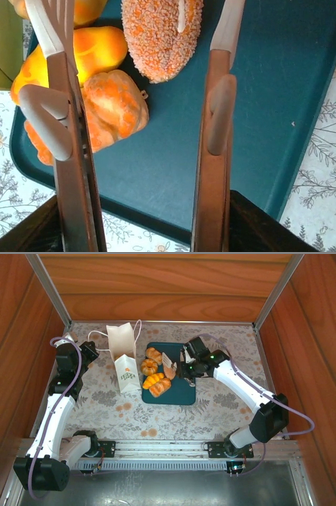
Is the fingertip distance to the sesame-speckled oval roll at (162,11) shorter than 19 centimetres?
Yes.
